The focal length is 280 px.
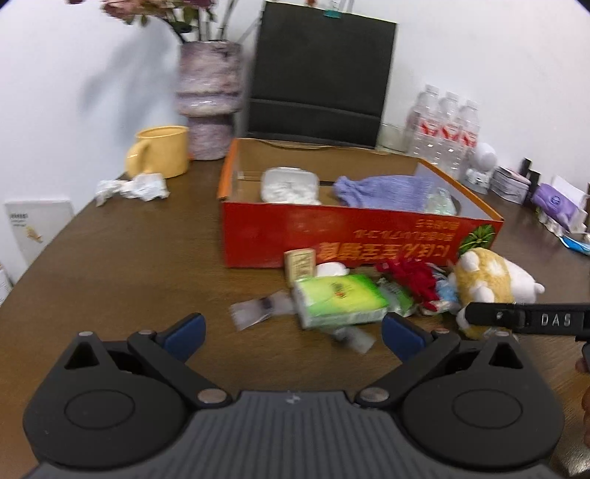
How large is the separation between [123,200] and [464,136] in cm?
72.7

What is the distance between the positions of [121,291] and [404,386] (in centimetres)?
24.1

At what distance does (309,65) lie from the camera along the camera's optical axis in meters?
0.43

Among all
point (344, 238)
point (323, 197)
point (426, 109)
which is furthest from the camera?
point (426, 109)

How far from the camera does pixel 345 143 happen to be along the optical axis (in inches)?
20.04

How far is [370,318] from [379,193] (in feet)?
0.74

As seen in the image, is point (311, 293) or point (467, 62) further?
point (467, 62)

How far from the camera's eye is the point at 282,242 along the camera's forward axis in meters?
0.25

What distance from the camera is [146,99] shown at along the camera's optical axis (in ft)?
1.74

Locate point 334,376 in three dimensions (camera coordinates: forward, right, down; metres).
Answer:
(0.173, 0.027, 0.094)

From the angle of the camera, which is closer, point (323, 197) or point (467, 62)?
point (323, 197)

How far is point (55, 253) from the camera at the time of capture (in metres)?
0.24

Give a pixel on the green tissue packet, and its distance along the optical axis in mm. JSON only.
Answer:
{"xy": [338, 301], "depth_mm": 202}

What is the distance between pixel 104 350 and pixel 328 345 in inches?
6.29

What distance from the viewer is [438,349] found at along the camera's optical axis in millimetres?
76

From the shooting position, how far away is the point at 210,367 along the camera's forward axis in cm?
16.9

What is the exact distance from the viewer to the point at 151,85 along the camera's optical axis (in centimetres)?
51.3

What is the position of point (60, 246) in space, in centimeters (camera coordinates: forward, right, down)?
(25.0, -28.8, 0.6)
